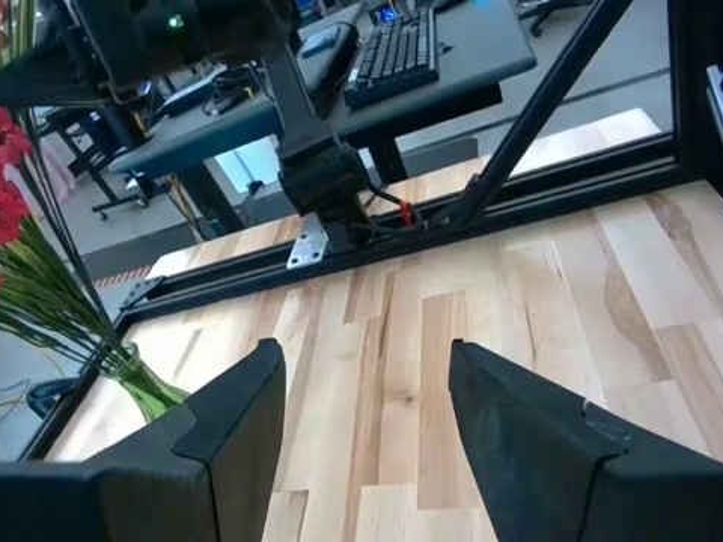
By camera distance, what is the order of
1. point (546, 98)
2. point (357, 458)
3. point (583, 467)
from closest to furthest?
point (583, 467) → point (357, 458) → point (546, 98)

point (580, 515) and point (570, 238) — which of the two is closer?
point (580, 515)

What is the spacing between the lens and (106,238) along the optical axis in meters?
3.723

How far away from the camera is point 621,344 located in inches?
14.91

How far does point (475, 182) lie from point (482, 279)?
0.339 feet

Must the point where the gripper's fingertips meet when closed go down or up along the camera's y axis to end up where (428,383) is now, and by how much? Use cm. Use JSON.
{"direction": "down", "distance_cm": 7.5}

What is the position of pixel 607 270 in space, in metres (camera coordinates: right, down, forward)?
(0.213, -0.001, 0.440)

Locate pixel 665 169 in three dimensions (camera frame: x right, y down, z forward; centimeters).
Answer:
(29.2, -9.8, 49.1)

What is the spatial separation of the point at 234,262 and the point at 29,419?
7.135 feet

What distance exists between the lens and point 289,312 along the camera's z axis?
57.3cm

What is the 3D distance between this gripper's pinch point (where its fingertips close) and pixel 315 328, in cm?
42.6

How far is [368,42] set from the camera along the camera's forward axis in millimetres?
1035

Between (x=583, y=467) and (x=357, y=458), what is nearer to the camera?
(x=583, y=467)

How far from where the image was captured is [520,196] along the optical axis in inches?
22.15

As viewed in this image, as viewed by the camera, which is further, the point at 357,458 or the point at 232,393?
the point at 357,458

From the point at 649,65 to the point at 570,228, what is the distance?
2.440m

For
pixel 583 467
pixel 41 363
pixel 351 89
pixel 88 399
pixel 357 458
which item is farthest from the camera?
pixel 41 363

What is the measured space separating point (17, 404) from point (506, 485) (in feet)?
9.586

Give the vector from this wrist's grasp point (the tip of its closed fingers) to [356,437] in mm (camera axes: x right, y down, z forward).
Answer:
(-7, 117, 291)

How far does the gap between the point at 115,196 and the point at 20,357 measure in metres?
1.781

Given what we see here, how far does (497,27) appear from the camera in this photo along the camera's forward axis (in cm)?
88.7

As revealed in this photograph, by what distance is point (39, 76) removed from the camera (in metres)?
0.297

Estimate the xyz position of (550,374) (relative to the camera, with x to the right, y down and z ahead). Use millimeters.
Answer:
(143, 78, 381)

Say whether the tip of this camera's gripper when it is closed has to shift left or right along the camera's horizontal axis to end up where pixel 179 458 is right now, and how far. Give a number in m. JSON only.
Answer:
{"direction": "left", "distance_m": 0.023}

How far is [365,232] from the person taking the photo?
591 millimetres

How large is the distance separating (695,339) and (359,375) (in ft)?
0.852

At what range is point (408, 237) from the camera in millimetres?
564
